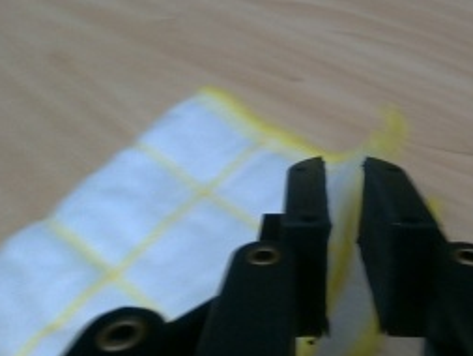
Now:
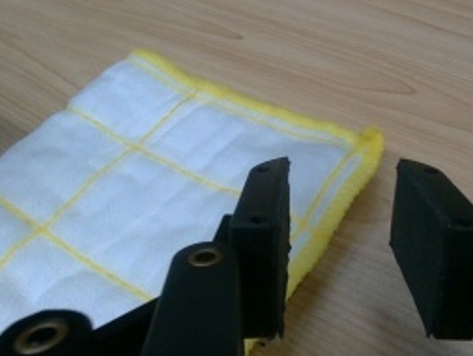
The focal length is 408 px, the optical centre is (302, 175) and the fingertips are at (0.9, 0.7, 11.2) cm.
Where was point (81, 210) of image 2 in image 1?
[153, 257]
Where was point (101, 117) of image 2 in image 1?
[172, 157]
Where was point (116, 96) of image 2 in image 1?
[186, 135]
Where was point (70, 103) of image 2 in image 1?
[140, 140]
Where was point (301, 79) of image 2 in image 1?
[364, 130]
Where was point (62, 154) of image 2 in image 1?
[133, 194]
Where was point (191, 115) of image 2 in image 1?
[261, 162]
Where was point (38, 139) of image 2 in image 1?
[109, 176]
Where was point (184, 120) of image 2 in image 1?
[253, 168]
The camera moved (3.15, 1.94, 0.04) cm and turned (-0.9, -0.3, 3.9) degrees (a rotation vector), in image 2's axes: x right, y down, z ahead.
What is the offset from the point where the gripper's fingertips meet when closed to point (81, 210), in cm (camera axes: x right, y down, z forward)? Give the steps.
Same point in image 1: (153, 257)
Lens distortion: small
Without the rotation = (153, 257) rotated by (0.9, 0.3, -3.9) degrees = (162, 260)
Parallax in x = 162 - 81 = 81 px
Pixels from centre = 162 - 302 = -140 px
Depth = (focal length × move right - pixels from centre × move ahead) / parallax = (408 × 3.15 - (-140) × 0.04) / 81 = (1285.2 - (-5.6)) / 81 = 1290.8 / 81 = 15.9 cm
Right of the camera = (x - centre x) × depth / focal length = (81 - 302) × 15.9 / 408 = -8.6 cm
Down from the camera = (y - centre y) × depth / focal length = (210 - 175) × 15.9 / 408 = 1.4 cm
Offset = (right, down, depth) - fingertips = (-8.6, 1.4, 15.9) - (0.9, 0.7, 11.2) = (-9.5, 0.7, 4.7) cm
If I closed now, would that point be between the fingertips? no
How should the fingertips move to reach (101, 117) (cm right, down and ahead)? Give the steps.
Same point in image 1: (172, 157)
Lens distortion: small
Without the rotation = (172, 157) rotated by (0.9, 0.3, -3.9) degrees = (173, 159)
Parallax in x = 173 - 101 = 72 px
Pixels from centre = 173 - 302 = -129 px
Depth = (focal length × move right - pixels from centre × move ahead) / parallax = (408 × 3.15 - (-129) × 0.04) / 72 = (1285.2 - (-5.16)) / 72 = 1290.36 / 72 = 17.9 cm
Right of the camera = (x - centre x) × depth / focal length = (101 - 302) × 17.9 / 408 = -8.8 cm
Down from the camera = (y - centre y) × depth / focal length = (117 - 175) × 17.9 / 408 = -2.5 cm
Offset = (right, down, depth) - fingertips = (-8.8, -2.5, 17.9) - (0.9, 0.7, 11.2) = (-9.7, -3.2, 6.7) cm
If I closed now, would that point be between the fingertips? no
